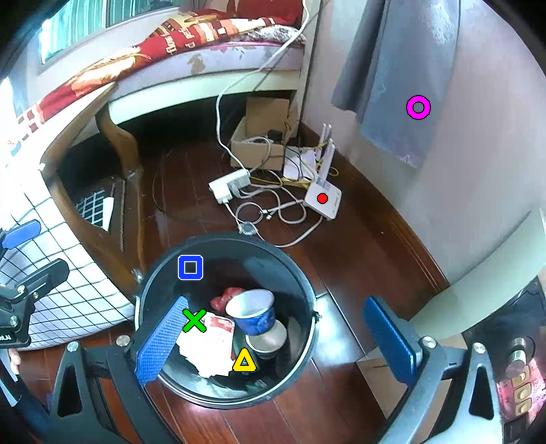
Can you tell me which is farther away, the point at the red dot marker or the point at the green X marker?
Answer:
point at the red dot marker
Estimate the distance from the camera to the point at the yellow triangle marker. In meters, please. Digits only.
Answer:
0.361
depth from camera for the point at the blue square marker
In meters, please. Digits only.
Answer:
0.325
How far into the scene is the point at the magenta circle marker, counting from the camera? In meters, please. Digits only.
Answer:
0.272
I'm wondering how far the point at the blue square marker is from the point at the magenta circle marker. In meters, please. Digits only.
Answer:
0.510
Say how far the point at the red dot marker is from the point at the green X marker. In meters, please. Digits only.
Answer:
0.523
